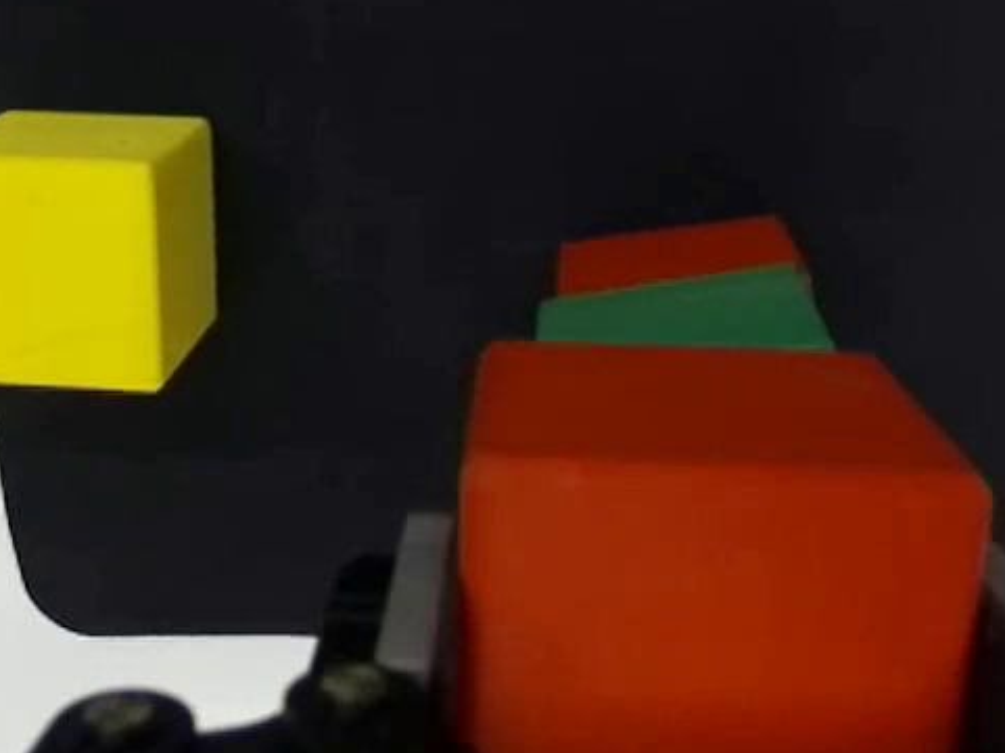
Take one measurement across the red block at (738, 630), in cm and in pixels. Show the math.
Real span ≈ 5.0 cm
Opposite edges: (460, 601), (969, 655)
Span in the image = sqrt((969 - 460)^2 + (655 - 601)^2) = 512 px
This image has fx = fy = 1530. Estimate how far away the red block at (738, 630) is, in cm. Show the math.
Distance = focal length * real span / span in the image = 1530 * 5.0 / 512 = 14.9 cm
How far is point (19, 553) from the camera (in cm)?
39.7
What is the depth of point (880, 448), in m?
0.15
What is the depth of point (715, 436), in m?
0.16
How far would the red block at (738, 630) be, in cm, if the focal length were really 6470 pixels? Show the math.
Distance = focal length * real span / span in the image = 6470 * 5.0 / 512 = 63.2 cm
